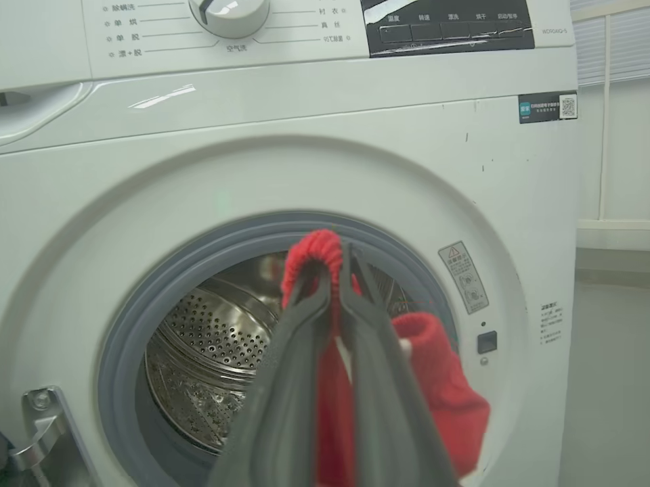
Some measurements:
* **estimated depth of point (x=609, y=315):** 115.6 centimetres.
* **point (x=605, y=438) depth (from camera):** 71.8 centimetres.
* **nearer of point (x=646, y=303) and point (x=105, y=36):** Point (x=105, y=36).
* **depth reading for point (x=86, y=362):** 28.2 centimetres.
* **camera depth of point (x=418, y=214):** 30.6 centimetres.
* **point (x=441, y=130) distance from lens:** 27.5 centimetres.
